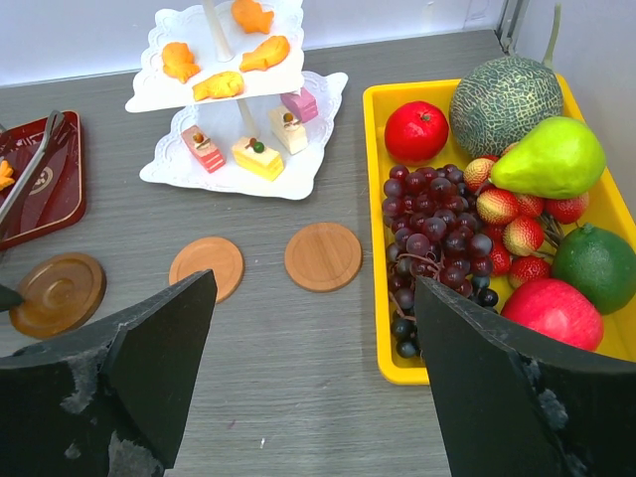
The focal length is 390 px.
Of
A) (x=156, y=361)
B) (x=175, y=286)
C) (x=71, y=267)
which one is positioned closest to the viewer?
(x=156, y=361)

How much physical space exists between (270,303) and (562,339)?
277mm

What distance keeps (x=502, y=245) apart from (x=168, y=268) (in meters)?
0.376

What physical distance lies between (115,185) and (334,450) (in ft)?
1.488

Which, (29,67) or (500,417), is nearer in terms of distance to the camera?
(500,417)

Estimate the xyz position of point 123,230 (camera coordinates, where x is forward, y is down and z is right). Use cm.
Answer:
(50.8, -1.1, -25.7)

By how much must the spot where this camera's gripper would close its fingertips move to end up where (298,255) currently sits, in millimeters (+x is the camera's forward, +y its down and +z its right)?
(302, 3, -21)

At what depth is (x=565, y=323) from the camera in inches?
12.24

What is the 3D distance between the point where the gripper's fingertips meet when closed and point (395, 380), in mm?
204

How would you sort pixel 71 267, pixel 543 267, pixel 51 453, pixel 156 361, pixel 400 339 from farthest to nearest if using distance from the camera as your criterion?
pixel 71 267 → pixel 543 267 → pixel 400 339 → pixel 156 361 → pixel 51 453

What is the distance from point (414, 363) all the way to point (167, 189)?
0.393 m

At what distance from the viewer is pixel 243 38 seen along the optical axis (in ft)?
1.548

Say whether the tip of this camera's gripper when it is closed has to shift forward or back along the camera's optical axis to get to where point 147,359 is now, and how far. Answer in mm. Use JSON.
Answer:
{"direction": "back", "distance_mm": 55}

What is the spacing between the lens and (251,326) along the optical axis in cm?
41.8

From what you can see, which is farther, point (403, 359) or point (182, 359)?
point (403, 359)

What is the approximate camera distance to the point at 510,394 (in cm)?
7.5

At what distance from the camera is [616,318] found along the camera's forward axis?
14.61 inches

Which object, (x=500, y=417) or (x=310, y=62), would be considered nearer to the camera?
(x=500, y=417)

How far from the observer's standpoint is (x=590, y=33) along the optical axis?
0.455 m

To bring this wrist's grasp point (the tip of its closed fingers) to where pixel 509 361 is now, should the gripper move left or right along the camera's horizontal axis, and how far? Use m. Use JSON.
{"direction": "right", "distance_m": 0.040}

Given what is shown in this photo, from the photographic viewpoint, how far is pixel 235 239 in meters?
0.480

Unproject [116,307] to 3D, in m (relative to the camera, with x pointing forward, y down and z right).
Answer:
(0.449, 0.081, -0.235)

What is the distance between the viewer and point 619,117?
0.416 m

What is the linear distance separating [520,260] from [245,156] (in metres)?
0.344

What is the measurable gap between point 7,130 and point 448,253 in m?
0.696

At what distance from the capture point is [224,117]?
59.2cm

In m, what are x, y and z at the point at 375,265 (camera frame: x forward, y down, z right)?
(0.372, 0.026, 0.053)
